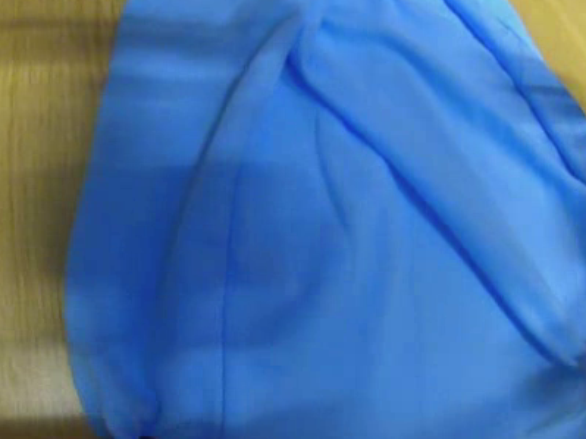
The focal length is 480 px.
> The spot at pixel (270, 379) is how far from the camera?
14.8 cm.
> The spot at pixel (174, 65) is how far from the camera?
16.8 cm.
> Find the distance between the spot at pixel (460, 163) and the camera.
20.7 cm.
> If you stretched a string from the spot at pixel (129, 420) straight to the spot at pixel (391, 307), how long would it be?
10.5 cm.
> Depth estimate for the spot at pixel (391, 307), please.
17.6 cm.
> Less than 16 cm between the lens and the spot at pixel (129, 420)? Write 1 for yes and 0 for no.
1
